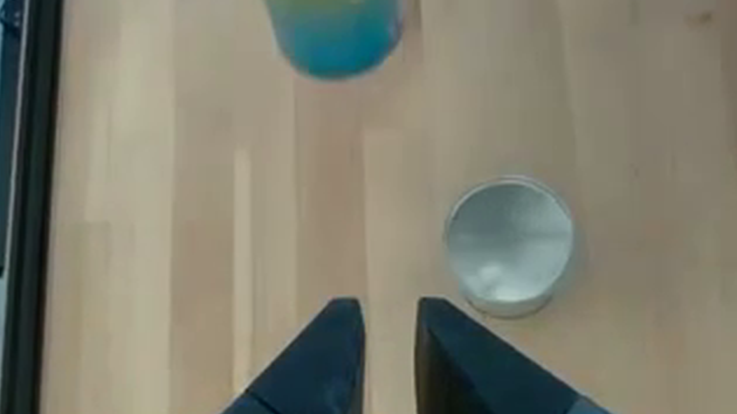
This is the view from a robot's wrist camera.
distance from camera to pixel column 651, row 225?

48.3 cm

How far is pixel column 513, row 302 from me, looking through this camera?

39.8 cm

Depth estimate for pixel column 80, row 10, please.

59.8 cm

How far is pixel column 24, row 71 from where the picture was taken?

57.3 cm

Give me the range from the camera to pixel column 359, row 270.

50.9 cm

